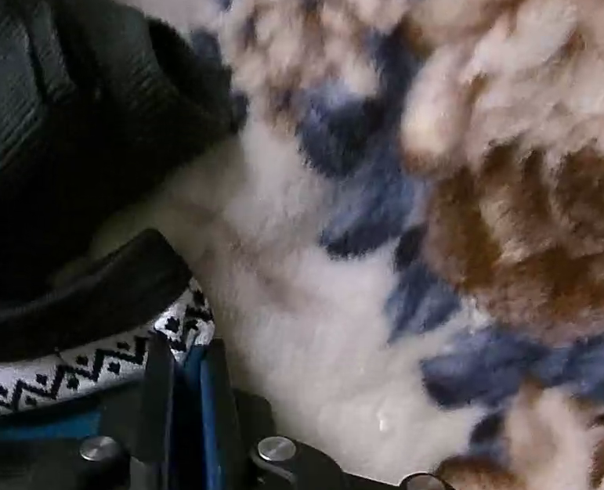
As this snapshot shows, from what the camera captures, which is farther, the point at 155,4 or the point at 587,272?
the point at 155,4

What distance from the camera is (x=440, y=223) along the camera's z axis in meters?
0.120

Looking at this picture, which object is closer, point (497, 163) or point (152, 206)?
point (497, 163)

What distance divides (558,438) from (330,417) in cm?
6.5

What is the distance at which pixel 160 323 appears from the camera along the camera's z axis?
0.418 feet

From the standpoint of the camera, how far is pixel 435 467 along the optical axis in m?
0.120

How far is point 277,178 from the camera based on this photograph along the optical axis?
0.133 m

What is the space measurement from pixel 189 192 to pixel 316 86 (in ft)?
0.160

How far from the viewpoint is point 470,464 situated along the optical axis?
117 millimetres

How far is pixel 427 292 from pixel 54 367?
0.351 ft

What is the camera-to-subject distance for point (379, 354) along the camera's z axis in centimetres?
12.6

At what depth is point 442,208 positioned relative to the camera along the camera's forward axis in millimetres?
120

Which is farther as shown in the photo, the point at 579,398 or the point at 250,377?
the point at 250,377

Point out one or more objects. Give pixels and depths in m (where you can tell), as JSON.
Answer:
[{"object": "plush floral blanket", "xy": [543, 129], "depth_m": 0.108}, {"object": "zigzag band", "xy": [41, 383]}]

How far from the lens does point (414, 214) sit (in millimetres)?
123

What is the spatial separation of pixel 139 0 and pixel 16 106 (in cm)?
6.5

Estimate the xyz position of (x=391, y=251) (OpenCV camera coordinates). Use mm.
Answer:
(24, 2, 125)

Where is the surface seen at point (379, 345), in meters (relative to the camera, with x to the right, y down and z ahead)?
(0.021, 0.026, 0.126)
